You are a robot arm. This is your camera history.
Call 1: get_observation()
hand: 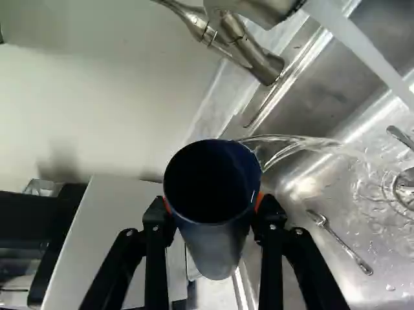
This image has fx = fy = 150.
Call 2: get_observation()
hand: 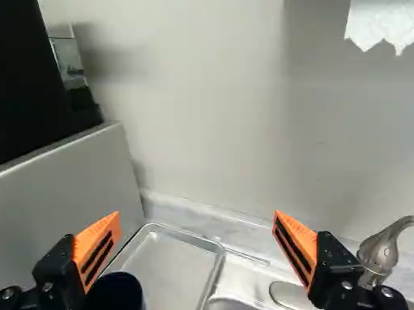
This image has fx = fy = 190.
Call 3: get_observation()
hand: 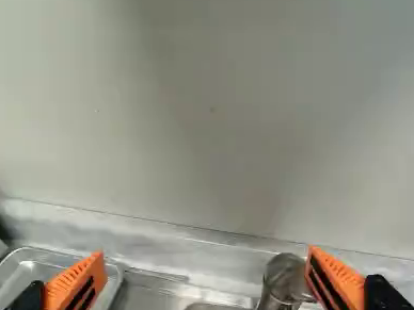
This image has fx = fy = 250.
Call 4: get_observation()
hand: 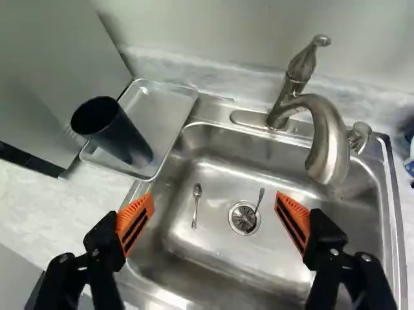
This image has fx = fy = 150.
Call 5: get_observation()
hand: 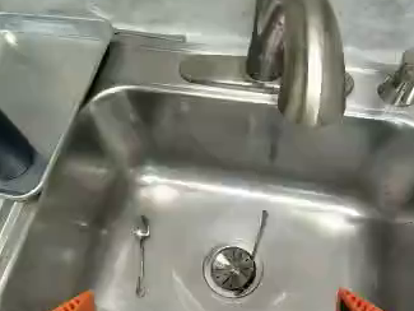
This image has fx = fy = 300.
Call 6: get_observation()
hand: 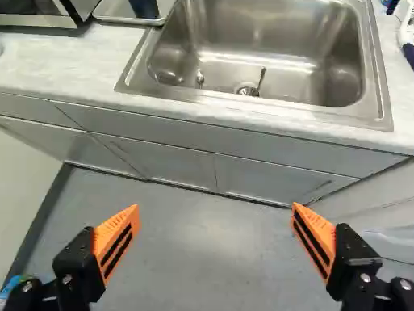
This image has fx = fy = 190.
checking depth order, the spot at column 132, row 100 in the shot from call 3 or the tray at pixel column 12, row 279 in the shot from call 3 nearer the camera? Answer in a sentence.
The spot at column 132, row 100 in the shot from call 3 is closest.
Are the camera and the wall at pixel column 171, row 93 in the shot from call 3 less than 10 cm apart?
no
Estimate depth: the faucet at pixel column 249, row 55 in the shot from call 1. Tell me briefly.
Approximately 25.0 cm.
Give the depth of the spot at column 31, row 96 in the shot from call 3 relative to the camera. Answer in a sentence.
The spot at column 31, row 96 in the shot from call 3 sits about 31.8 cm away.
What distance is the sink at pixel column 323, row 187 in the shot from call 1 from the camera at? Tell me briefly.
Approximately 38.4 cm.
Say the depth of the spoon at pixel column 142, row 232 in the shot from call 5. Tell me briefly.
Approximately 57.7 cm.
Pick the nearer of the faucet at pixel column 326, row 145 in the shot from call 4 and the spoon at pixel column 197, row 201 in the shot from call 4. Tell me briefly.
Going with the faucet.
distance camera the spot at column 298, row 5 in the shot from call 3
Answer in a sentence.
I'd estimate 21.6 cm.
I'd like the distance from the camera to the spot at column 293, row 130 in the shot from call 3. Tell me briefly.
27.4 cm or so.
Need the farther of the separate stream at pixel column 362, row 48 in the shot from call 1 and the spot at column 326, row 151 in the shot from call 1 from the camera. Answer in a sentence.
I think the spot at column 326, row 151 in the shot from call 1.
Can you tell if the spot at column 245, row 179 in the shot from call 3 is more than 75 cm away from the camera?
no
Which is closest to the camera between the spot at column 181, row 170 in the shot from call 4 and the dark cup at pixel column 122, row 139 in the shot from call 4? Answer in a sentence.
Pretty sure it's the dark cup at pixel column 122, row 139 in the shot from call 4.
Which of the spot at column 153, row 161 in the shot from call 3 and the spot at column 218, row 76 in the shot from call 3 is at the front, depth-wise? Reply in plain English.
The spot at column 218, row 76 in the shot from call 3, I think.
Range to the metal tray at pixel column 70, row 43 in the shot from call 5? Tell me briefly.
Estimated at 56.7 cm.
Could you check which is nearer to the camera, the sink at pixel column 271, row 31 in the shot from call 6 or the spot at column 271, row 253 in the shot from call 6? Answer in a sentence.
The sink at pixel column 271, row 31 in the shot from call 6 is the nearer one.
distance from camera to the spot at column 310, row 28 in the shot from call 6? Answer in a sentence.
The spot at column 310, row 28 in the shot from call 6 sits about 63.0 cm away.
